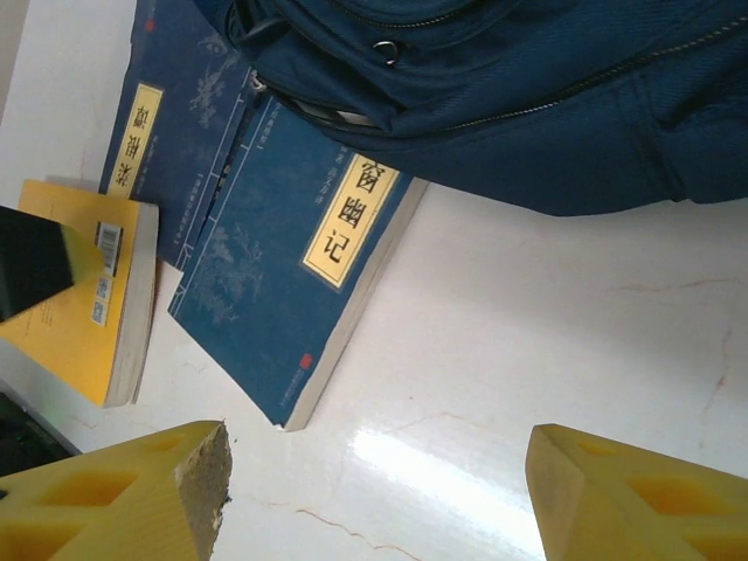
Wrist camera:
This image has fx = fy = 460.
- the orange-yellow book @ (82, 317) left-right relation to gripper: left
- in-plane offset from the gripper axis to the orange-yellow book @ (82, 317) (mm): left: 215; down: 100
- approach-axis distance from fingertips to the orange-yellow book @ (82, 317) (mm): 214
